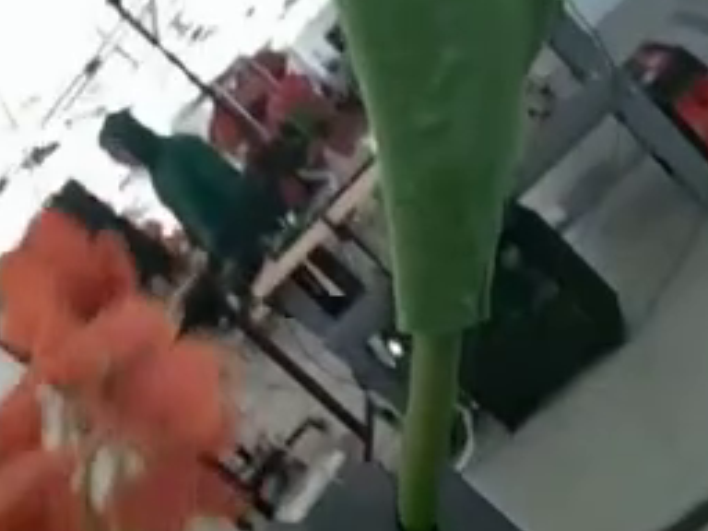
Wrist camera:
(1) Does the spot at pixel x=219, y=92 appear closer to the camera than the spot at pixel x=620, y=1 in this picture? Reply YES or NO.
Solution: YES
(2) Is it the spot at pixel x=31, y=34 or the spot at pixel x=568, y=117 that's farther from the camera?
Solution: My answer is the spot at pixel x=31, y=34.
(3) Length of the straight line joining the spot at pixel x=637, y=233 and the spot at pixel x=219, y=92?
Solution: It comes to 1.55 m.
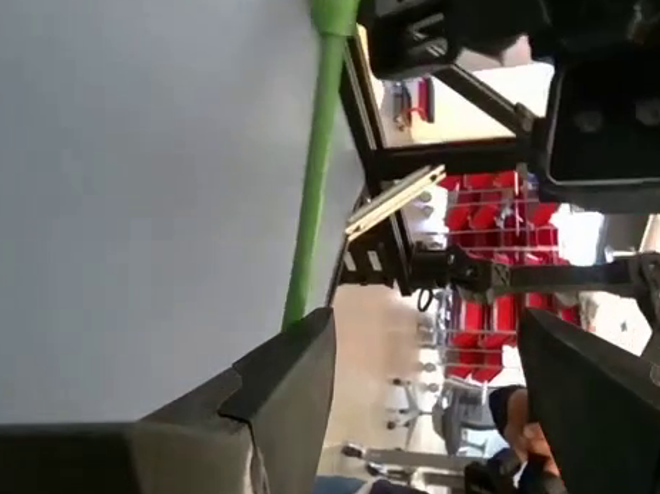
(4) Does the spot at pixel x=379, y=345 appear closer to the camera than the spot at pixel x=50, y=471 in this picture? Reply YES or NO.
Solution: NO
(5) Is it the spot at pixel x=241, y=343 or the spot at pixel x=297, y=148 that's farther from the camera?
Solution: My answer is the spot at pixel x=297, y=148.
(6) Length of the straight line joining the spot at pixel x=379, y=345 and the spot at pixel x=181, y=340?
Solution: It comes to 3.37 m.
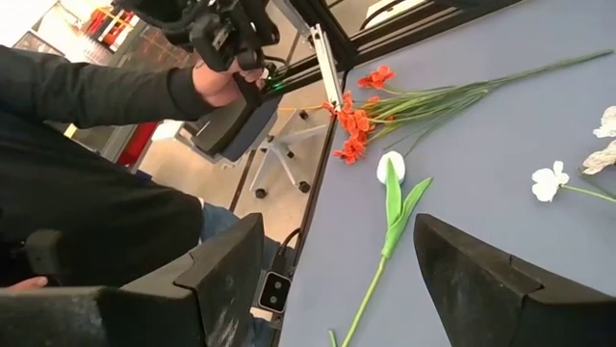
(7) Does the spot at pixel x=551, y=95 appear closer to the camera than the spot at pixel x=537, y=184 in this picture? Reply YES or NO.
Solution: NO
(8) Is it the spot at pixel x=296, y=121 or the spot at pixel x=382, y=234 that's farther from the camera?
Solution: My answer is the spot at pixel x=296, y=121.
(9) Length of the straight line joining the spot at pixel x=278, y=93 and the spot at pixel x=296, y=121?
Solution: It comes to 1.47 m.
